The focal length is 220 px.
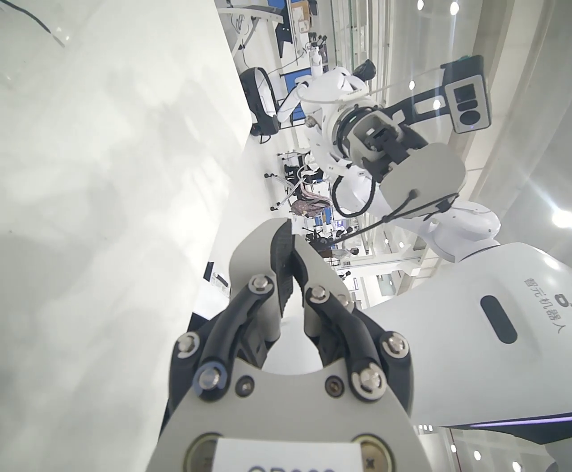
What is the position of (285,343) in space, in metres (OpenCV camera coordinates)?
(-0.011, 0.211, 0.418)

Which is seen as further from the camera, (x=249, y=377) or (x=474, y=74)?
(x=474, y=74)

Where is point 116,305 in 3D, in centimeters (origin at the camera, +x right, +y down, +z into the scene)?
(-13.9, 5.5, 16.4)

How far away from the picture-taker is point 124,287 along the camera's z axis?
0.173m

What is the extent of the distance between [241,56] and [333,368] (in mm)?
3236

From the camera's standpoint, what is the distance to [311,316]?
8.6 centimetres

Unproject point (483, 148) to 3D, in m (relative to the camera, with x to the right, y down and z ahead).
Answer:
(3.203, -1.467, 3.375)

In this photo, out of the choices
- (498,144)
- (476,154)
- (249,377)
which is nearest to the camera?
(249,377)

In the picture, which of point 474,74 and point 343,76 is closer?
point 474,74

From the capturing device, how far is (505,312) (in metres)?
0.281

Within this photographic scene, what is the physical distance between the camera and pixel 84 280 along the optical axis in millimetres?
143

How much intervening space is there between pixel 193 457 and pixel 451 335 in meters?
0.391

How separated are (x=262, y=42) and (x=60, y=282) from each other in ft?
14.245

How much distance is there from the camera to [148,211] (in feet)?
0.684

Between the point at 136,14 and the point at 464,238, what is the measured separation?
26.23 inches

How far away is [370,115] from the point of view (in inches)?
8.14

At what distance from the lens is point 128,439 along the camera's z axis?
0.493 ft

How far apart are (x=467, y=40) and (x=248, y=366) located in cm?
507.3

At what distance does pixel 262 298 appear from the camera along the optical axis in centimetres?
8.3

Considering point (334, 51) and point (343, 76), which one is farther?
point (334, 51)

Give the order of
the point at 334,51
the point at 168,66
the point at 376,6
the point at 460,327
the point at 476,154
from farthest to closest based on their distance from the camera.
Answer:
the point at 334,51, the point at 376,6, the point at 476,154, the point at 460,327, the point at 168,66

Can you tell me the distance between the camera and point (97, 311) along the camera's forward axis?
0.149 m

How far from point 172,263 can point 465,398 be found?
420mm
